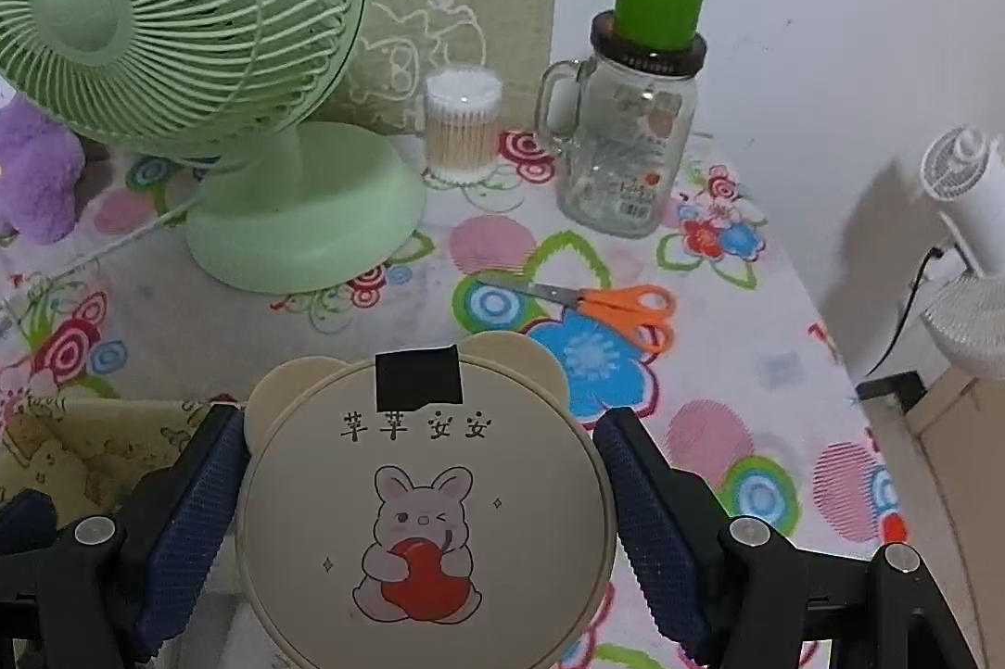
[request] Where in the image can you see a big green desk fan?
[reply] (169, 3)
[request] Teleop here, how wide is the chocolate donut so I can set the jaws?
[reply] There isn't a chocolate donut in this view.
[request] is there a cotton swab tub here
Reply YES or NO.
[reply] YES.
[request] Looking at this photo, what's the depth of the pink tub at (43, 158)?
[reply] I'd need a view that shows the pink tub, and this one doesn't.
